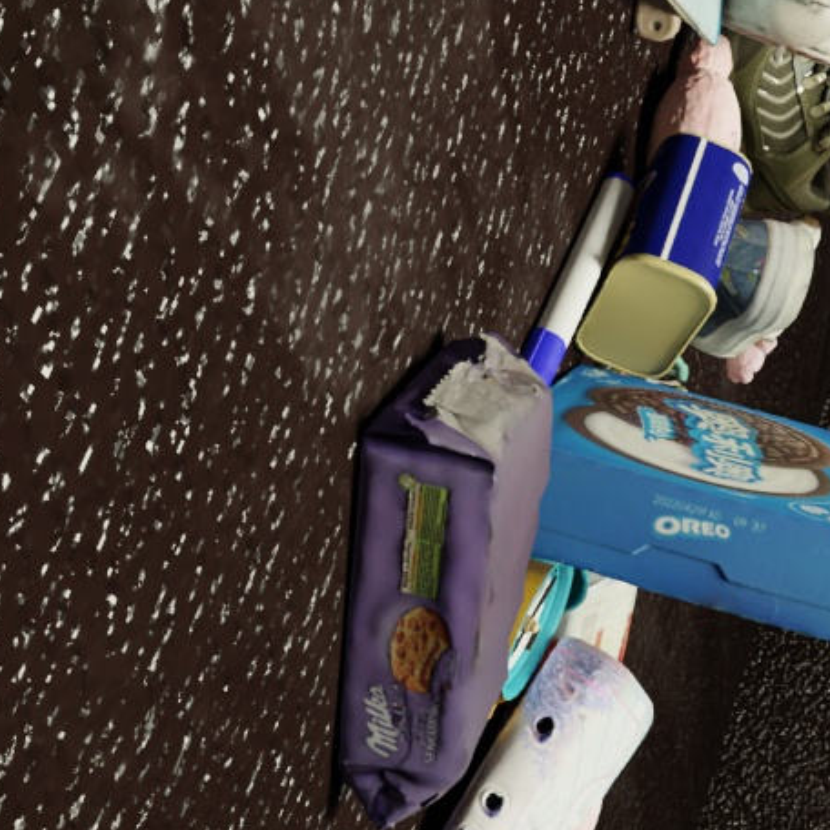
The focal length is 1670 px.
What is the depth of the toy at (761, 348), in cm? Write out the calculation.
Edges: (798, 220), (746, 384)
Physical size across the line of sight ≈ 12.0 cm
Size in the image = √((798 − 746)² + (384 − 220)²) = 172 px
Depth = focal length × physical size / size in the image = 1670 × 12.0 / 172 = 116.5 cm
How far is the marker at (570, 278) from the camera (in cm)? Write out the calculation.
Edges: (627, 177), (535, 372)
Physical size across the line of sight ≈ 11.1 cm
Size in the image = √((627 − 535)² + (372 − 177)²) = 216 px
Depth = focal length × physical size / size in the image = 1670 × 11.1 / 216 = 85.8 cm
